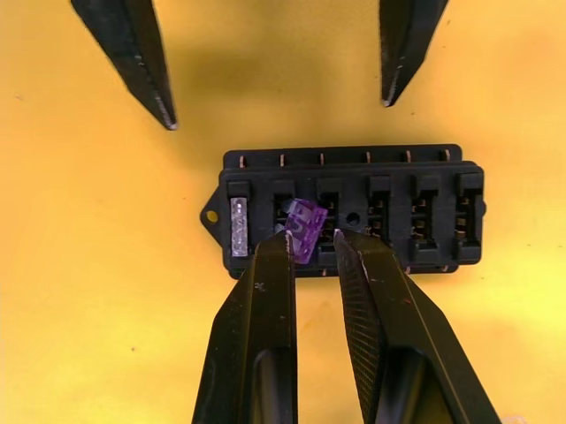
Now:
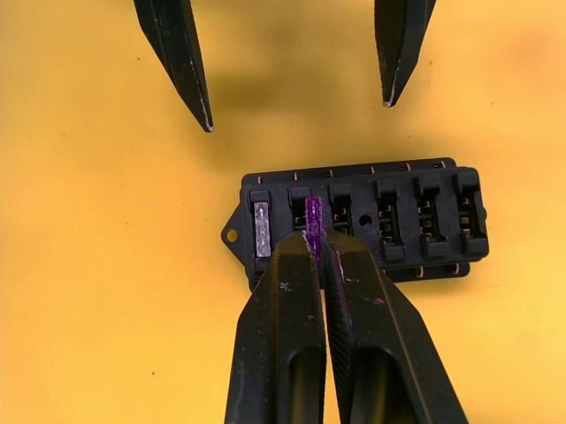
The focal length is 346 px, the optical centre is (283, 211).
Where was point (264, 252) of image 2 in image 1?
[241, 250]
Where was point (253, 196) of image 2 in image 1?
[231, 188]
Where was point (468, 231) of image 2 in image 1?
[463, 234]
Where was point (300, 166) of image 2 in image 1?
[289, 145]
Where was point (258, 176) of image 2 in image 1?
[241, 155]
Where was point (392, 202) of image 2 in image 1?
[384, 200]
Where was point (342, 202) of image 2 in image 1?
[330, 197]
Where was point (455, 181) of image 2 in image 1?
[457, 182]
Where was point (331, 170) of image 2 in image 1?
[322, 154]
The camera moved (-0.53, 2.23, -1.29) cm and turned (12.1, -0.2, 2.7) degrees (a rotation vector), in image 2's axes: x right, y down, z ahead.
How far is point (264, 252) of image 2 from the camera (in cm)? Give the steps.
In image 1: (241, 250)
Lens distortion: small
Corrected for the turn = (241, 250) rotated by (-12.1, 0.2, -2.7) degrees = (244, 329)
Disparity in y = 329 - 252 = 77 px
Pixels from centre = 329 - 211 = 118 px
Depth = (focal length × move down - pixels from centre × move ahead) / disparity = (346 × 2.23 - 118 × (-1.29)) / 77 = (771.58 - (-152.22)) / 77 = 923.8 / 77 = 12.0 cm
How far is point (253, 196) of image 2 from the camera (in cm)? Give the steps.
In image 1: (231, 188)
Lens distortion: small
Corrected for the turn = (231, 188) rotated by (-12.1, 0.2, -2.7) degrees = (232, 264)
Disparity in y = 264 - 196 = 68 px
Pixels from centre = 264 - 211 = 53 px
Depth = (focal length × move down - pixels from centre × move ahead) / disparity = (346 × 2.23 - 53 × (-1.29)) / 68 = (771.58 - (-68.37)) / 68 = 839.95 / 68 = 12.4 cm
